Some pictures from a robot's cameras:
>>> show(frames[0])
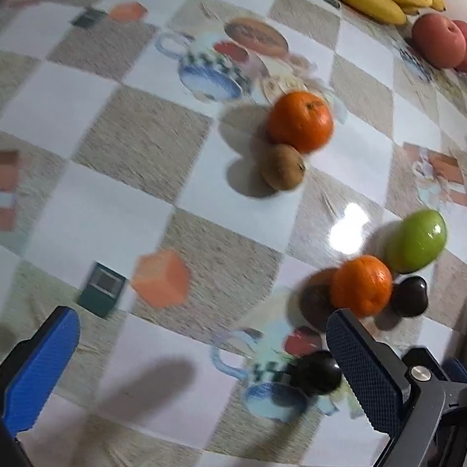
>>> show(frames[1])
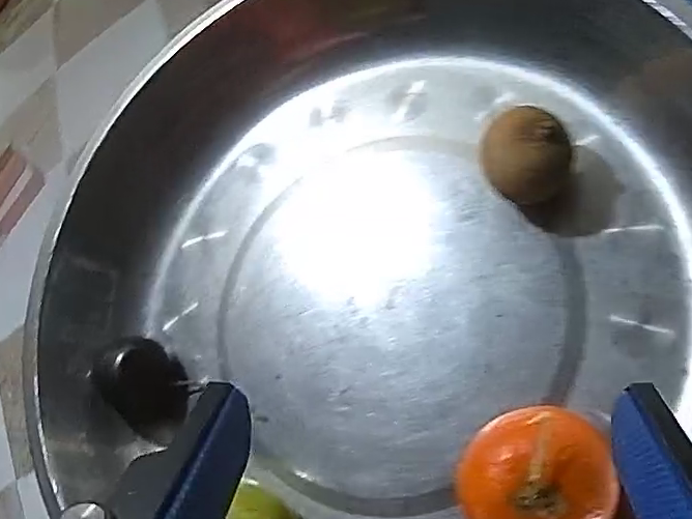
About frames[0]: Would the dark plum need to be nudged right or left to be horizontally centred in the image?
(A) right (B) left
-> (B)
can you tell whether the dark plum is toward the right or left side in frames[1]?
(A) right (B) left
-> (B)
